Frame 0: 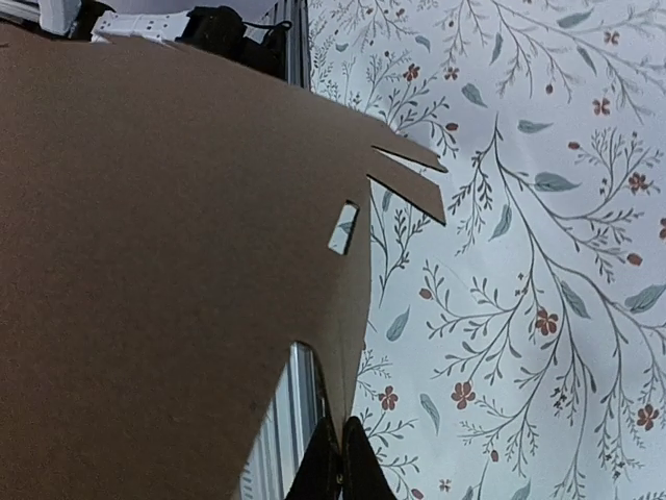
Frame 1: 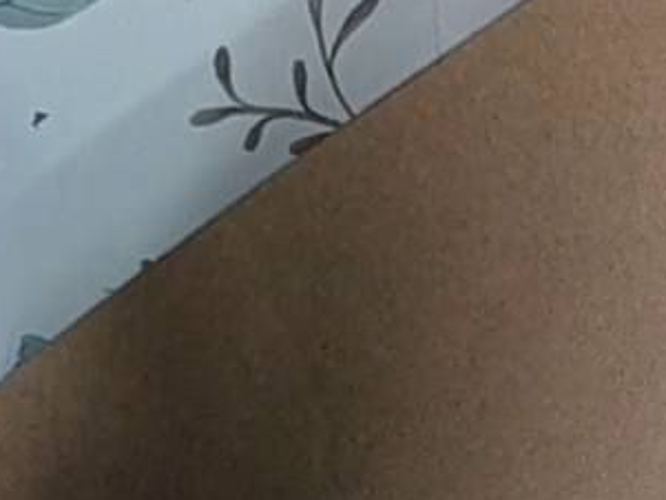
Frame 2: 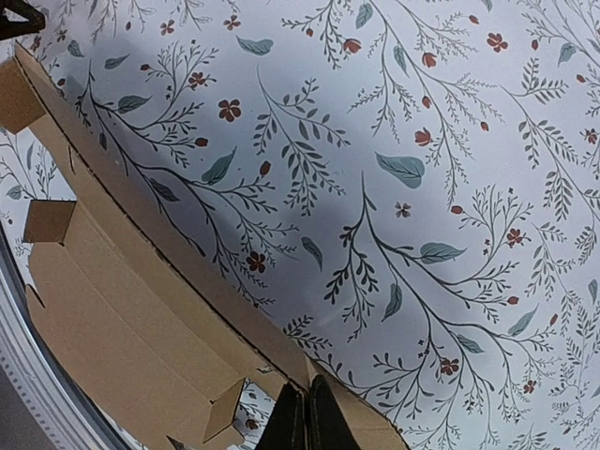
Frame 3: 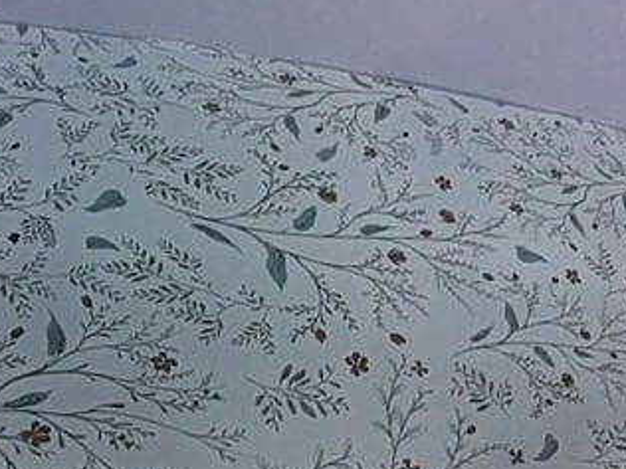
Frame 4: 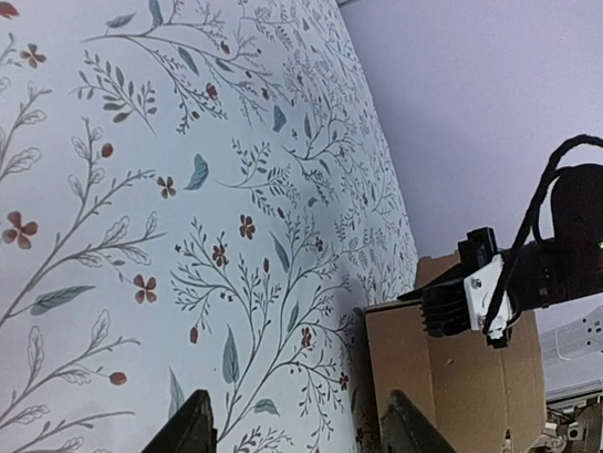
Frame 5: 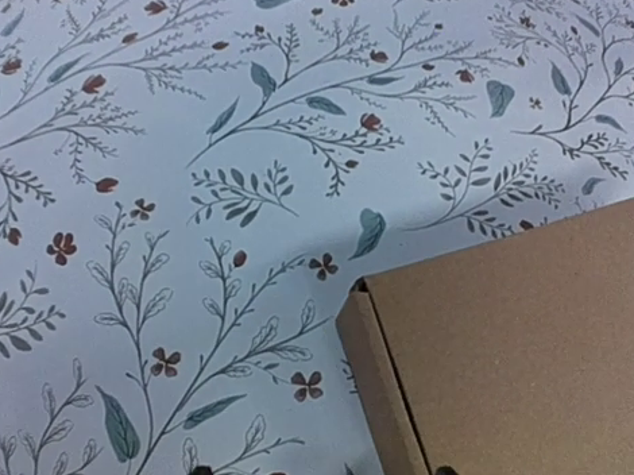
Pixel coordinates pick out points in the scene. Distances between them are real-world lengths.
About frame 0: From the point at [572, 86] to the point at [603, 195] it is 8.3 cm.
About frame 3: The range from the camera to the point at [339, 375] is 43.5 cm.
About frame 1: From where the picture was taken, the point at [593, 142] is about 8.9 cm away.
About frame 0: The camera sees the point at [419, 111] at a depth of 28.8 cm.
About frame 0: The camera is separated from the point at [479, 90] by 24.8 cm.
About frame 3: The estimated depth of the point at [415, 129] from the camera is 62.9 cm.
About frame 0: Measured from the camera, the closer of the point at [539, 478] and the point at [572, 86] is the point at [539, 478].
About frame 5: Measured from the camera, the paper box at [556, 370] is 14.4 cm away.
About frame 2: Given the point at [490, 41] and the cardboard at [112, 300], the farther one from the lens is the cardboard at [112, 300].
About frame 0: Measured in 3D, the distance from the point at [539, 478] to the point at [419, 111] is 29.5 cm.
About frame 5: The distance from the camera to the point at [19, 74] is 24.5 cm.
